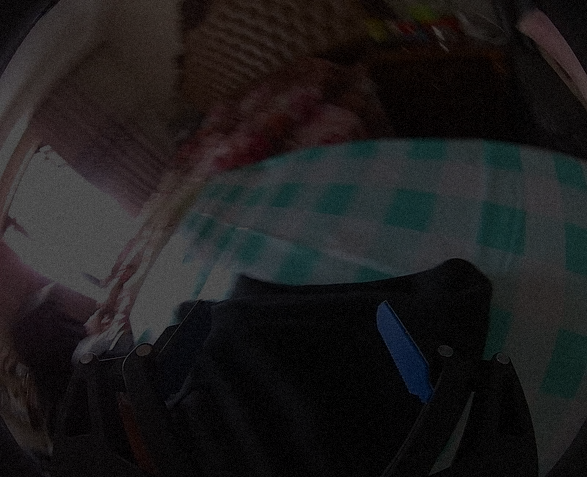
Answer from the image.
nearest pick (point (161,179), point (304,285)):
point (304,285)
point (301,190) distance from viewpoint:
39.4 centimetres
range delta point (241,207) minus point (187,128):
-163.7 centimetres
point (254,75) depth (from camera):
129.5 centimetres
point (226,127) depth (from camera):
114.9 centimetres
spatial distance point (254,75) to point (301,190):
147.0 centimetres
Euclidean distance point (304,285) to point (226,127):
121.1 centimetres
